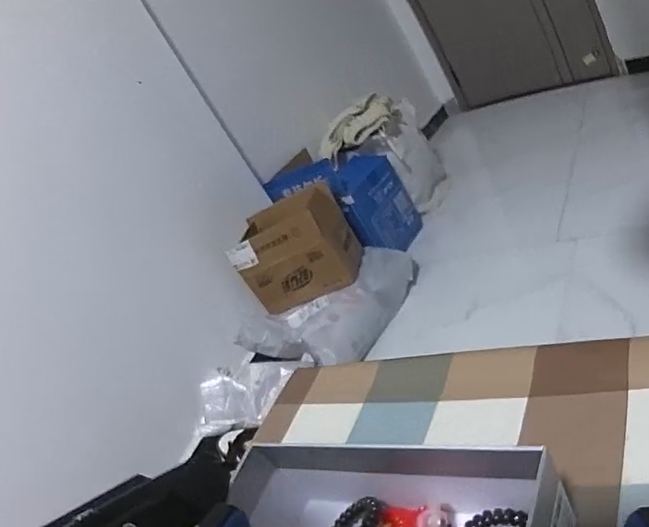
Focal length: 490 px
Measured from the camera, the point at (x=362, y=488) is 25.7cm away.
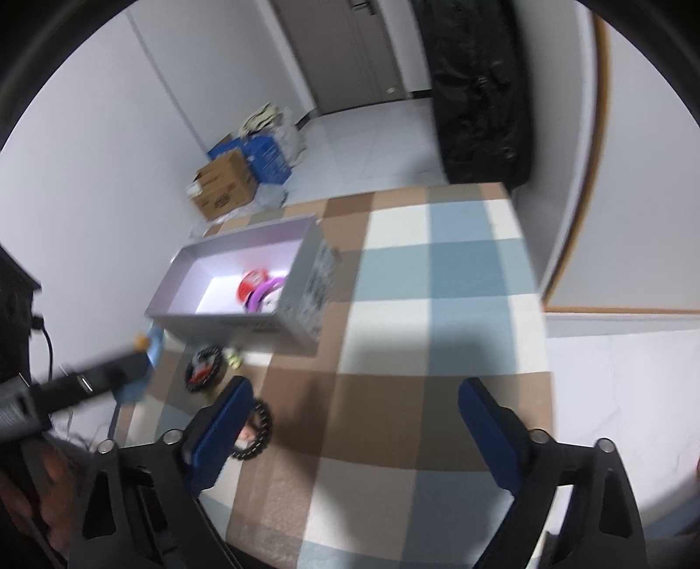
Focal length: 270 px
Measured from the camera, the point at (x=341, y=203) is 31.7cm away.
